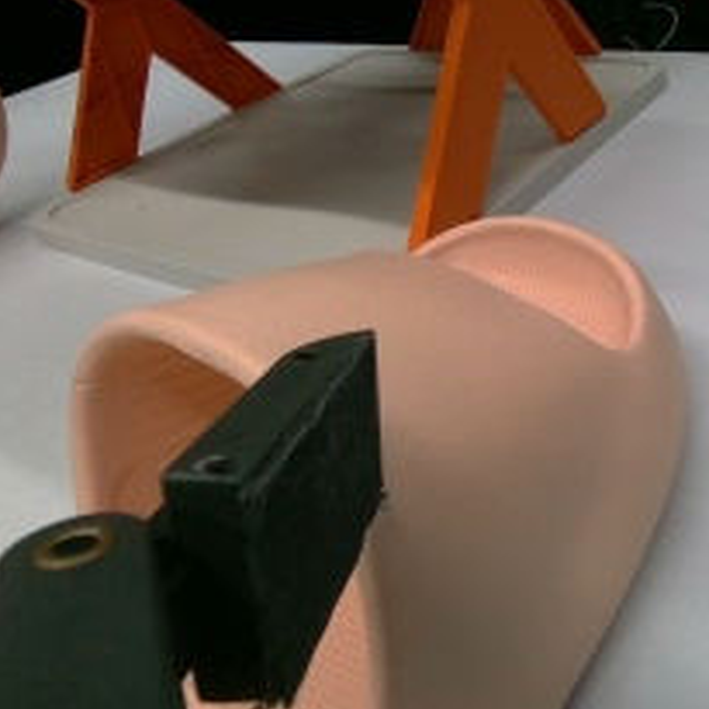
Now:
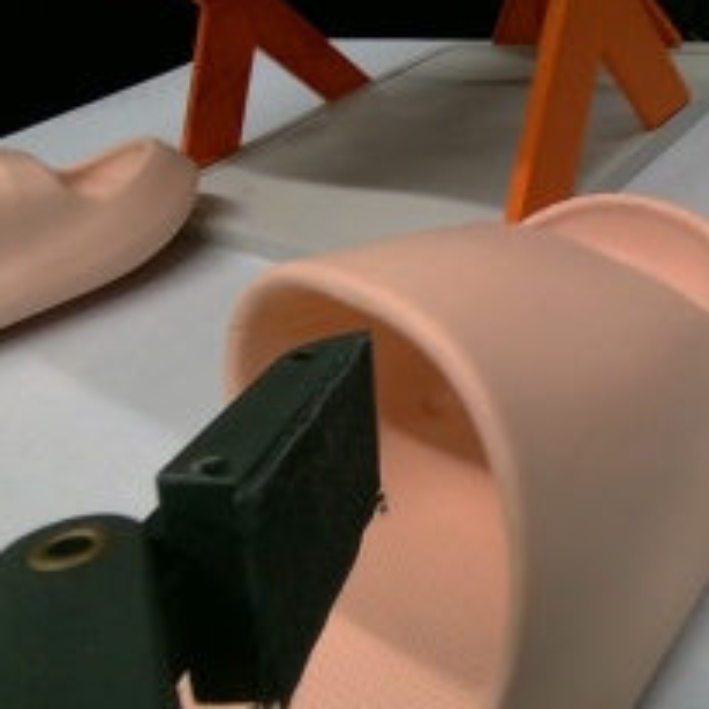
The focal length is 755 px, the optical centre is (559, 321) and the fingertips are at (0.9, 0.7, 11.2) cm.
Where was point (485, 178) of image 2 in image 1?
[395, 193]
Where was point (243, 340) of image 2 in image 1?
[89, 393]
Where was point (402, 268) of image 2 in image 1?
[261, 315]
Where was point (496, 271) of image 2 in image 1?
[369, 314]
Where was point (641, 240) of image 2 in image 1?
[541, 267]
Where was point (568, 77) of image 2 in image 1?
[474, 92]
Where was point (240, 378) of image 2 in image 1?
[86, 428]
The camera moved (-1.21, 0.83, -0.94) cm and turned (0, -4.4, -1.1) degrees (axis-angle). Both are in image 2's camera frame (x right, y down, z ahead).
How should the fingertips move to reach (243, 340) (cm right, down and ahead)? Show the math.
Same point in image 1: (89, 393)
Lens distortion: small
Without the rotation = (89, 393) rotated by (0, 4.4, 1.1) degrees = (165, 382)
Shift in x = 165 − 243 = -78 px
Pixels from centre = 165 − 559 = -394 px
Depth = (focal length × move right − pixels from centre × move ahead) ÷ shift = (755 × (-1.21) − (-394) × (-0.94)) ÷ (-78) = (-913.55 − 370.36) ÷ (-78) = -1283.91 ÷ (-78) = 16.5 cm
Right of the camera = (x − centre x) × depth ÷ focal length = (243 − 559) × 16.5 ÷ 755 = -6.9 cm
Down from the camera = (y − centre y) × depth ÷ focal length = (340 − 321) × 16.5 ÷ 755 = 0.4 cm
From the fingertips = (right, down, depth) − fingertips = (-6.9, 0.4, 16.5) − (0.9, 0.7, 11.2) = (-7.8, -0.3, 5.3) cm
Between the fingers? no
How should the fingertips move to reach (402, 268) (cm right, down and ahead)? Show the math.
Same point in image 1: (261, 315)
Lens distortion: small
Without the rotation = (261, 315) rotated by (0, 4.4, 1.1) degrees = (326, 310)
Shift in x = 326 − 402 = -76 px
Pixels from centre = 326 − 559 = -233 px
Depth = (focal length × move right − pixels from centre × move ahead) ÷ shift = (755 × (-1.21) − (-233) × (-0.94)) ÷ (-76) = (-913.55 − 219.02) ÷ (-76) = -1132.57 ÷ (-76) = 14.9 cm
Right of the camera = (x − centre x) × depth ÷ focal length = (402 − 559) × 14.9 ÷ 755 = -3.1 cm
Down from the camera = (y − centre y) × depth ÷ focal length = (268 − 321) × 14.9 ÷ 755 = -1.0 cm
From the fingertips = (right, down, depth) − fingertips = (-3.1, -1.0, 14.9) − (0.9, 0.7, 11.2) = (-4.0, -1.7, 3.7) cm
Between the fingers? no
